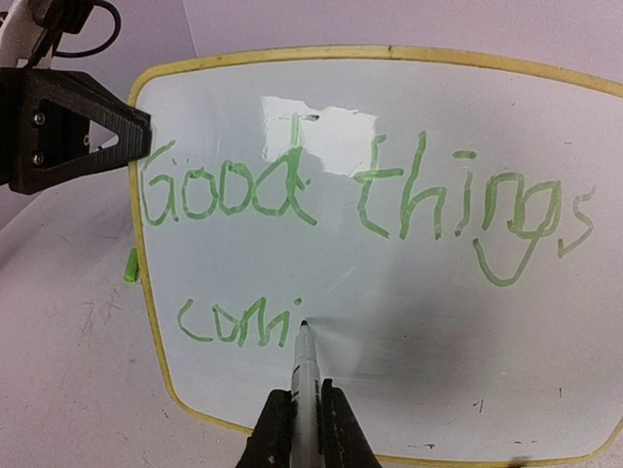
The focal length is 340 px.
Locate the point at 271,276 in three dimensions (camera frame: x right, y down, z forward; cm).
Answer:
(-1.4, 1.9, 14.8)

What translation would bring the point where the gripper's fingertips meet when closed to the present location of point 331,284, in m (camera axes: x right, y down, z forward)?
(0.010, -0.030, 0.047)

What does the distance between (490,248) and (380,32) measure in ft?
1.59

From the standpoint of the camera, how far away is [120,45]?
54.6 centimetres

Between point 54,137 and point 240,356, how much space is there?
0.16 m

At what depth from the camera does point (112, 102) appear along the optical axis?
0.454 feet

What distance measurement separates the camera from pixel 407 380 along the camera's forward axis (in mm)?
143

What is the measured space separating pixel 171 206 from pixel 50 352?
25.9cm

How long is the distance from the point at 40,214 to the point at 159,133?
0.47 metres

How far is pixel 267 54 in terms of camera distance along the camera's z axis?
121mm

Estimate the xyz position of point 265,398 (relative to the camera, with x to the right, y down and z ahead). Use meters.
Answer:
(-0.021, 0.091, 0.170)

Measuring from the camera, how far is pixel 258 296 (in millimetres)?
153

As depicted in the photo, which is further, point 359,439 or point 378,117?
point 378,117

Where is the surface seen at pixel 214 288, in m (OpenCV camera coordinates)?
(-0.043, 0.027, 0.159)

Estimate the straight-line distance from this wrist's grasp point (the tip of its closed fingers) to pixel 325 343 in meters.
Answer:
0.06

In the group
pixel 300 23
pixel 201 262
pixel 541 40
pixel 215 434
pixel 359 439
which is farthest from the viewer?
pixel 300 23

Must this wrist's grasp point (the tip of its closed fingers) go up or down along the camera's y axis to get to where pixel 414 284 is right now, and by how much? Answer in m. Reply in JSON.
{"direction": "up", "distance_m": 0.031}

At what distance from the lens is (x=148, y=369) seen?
24.6 cm

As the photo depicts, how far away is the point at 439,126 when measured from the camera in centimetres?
11.2

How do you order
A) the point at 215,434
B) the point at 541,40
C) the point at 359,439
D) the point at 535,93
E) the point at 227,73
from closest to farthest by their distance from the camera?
the point at 359,439
the point at 535,93
the point at 227,73
the point at 215,434
the point at 541,40

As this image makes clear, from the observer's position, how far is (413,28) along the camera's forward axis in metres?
0.43

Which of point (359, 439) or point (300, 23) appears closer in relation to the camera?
point (359, 439)

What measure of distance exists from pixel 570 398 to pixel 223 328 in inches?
7.39

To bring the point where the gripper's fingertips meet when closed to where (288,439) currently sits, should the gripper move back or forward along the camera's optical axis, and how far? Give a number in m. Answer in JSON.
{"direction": "back", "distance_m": 0.018}

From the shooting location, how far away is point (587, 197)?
100 mm

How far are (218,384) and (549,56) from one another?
549mm

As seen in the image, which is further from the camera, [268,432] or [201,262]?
[201,262]
